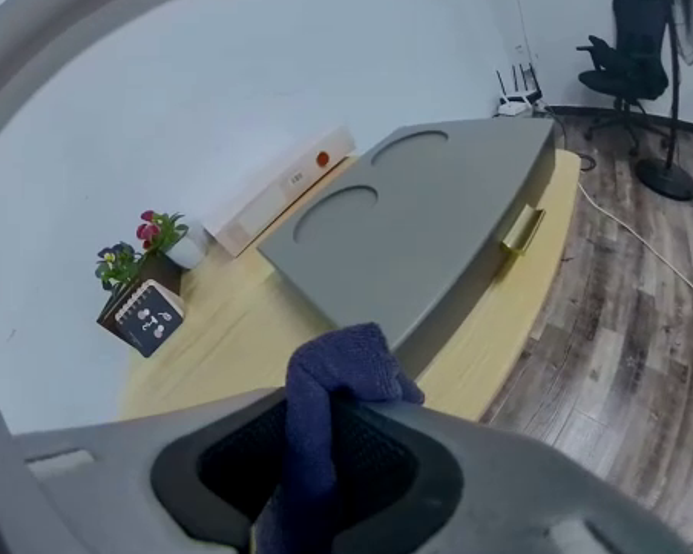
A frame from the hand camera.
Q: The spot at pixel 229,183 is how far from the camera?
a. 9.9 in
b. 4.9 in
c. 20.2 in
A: c
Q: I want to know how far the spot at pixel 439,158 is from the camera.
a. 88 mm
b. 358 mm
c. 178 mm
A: c
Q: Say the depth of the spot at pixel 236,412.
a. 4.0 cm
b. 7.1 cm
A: b
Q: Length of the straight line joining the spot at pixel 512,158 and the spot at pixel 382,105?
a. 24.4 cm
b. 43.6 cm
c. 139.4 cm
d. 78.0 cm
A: d
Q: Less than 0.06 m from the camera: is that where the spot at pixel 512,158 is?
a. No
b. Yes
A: a
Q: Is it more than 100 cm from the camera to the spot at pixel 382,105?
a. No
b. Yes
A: a
